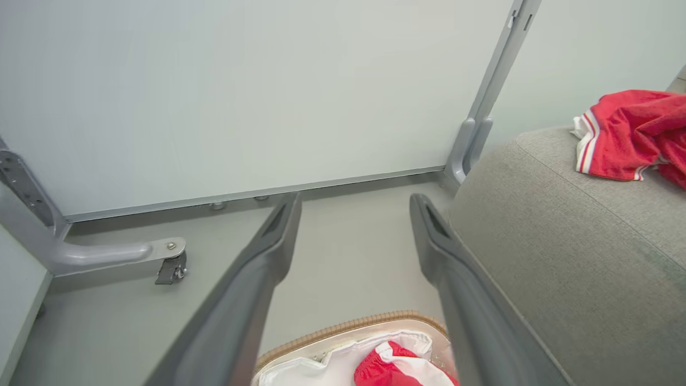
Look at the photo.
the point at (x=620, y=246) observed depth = 309 millimetres
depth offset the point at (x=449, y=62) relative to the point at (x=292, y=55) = 119 millimetres
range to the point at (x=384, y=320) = 379 millimetres
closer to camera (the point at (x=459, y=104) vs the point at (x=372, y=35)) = The point at (x=372, y=35)
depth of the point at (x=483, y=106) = 723 millimetres
